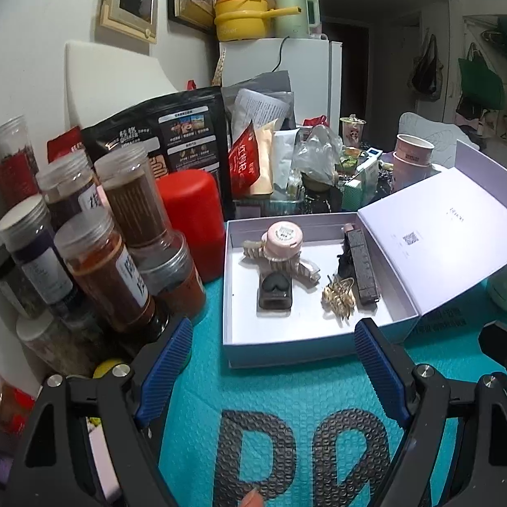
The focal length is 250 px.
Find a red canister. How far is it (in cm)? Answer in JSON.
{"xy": [189, 220], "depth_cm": 31.0}
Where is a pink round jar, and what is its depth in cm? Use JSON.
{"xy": [283, 236], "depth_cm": 34.1}
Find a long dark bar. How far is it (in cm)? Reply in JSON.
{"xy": [362, 266], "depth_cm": 34.2}
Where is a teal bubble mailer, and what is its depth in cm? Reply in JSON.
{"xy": [206, 384], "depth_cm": 25.5}
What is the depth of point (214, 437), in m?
0.205
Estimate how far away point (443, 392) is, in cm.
5.7
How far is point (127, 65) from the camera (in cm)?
36.2
